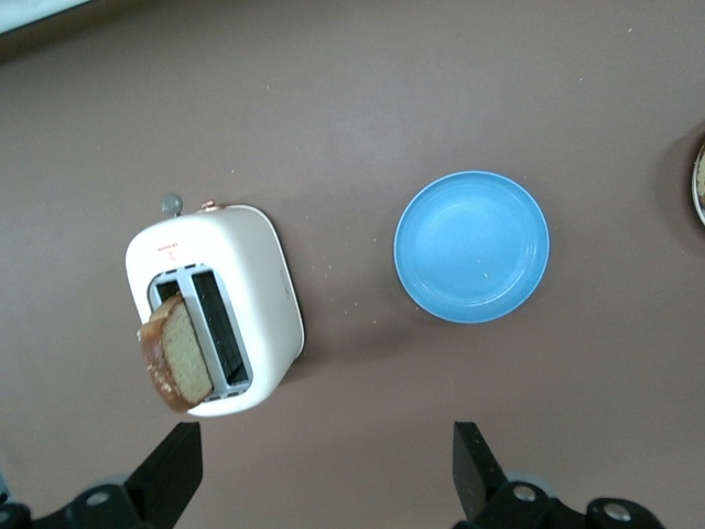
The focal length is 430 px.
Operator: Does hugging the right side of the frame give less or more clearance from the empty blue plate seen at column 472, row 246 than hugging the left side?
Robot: less
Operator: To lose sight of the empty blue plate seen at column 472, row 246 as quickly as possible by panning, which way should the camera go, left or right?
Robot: left
